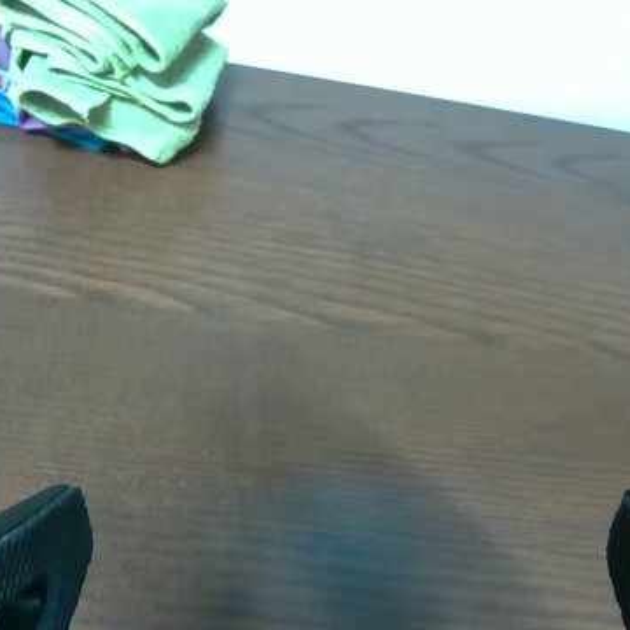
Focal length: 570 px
side offset from the fingertips to the green cloth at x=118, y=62: 14.6cm left
tool-frame up/down offset to the green cloth: 5.9cm up
axial distance tip to the green cloth: 32.7cm
